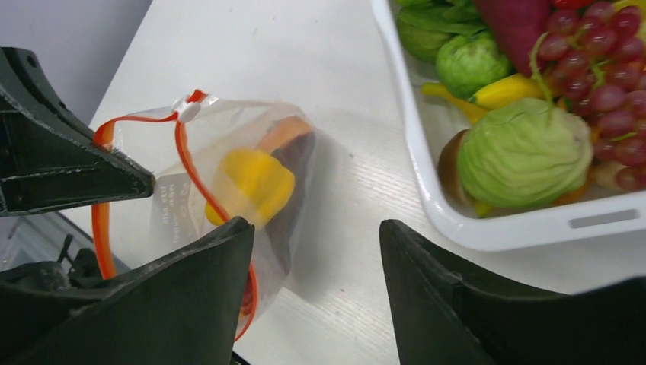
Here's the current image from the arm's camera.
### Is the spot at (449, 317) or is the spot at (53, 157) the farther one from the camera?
spot at (53, 157)

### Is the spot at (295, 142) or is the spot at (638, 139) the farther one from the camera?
spot at (295, 142)

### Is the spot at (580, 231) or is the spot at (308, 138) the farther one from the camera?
spot at (308, 138)

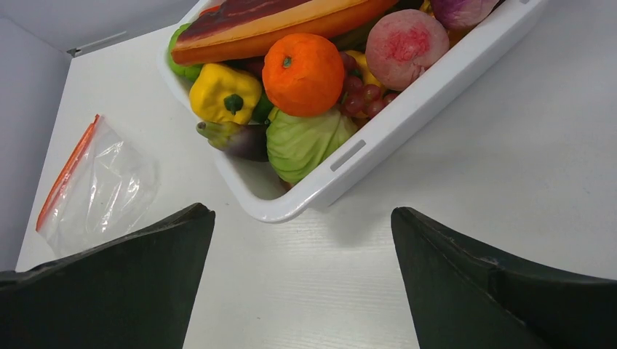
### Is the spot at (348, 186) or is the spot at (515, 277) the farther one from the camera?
spot at (348, 186)

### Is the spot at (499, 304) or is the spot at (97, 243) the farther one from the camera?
spot at (97, 243)

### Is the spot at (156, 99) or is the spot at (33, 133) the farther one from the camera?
spot at (33, 133)

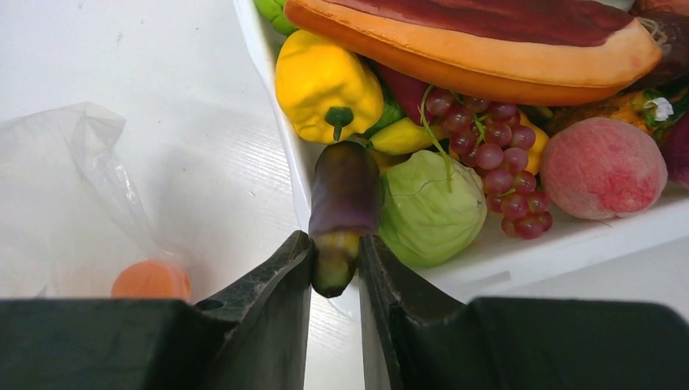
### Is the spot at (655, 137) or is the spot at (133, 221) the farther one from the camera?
spot at (133, 221)

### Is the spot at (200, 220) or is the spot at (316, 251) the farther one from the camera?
spot at (200, 220)

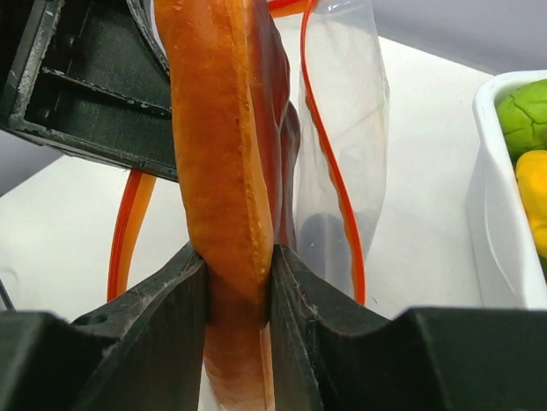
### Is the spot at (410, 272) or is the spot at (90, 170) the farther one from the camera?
spot at (90, 170)

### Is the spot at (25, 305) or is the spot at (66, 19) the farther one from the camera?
spot at (25, 305)

